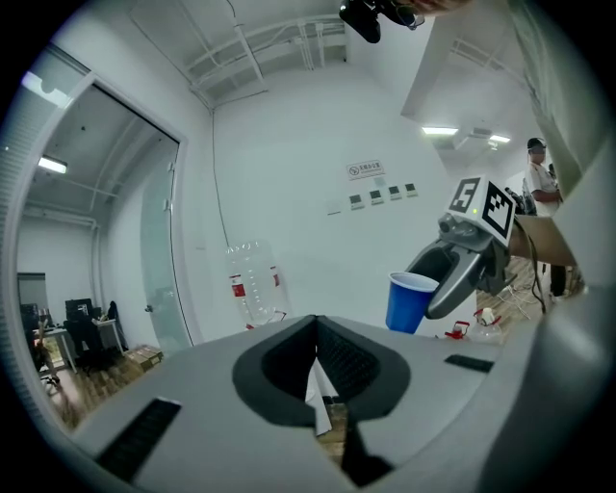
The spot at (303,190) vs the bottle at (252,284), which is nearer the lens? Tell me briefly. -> The bottle at (252,284), it seems.
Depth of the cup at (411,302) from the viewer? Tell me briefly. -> I'd estimate 15.0 centimeters.
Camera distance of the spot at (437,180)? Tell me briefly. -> It's about 80.8 centimeters away.
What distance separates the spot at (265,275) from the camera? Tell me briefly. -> It's 68.3 centimeters away.
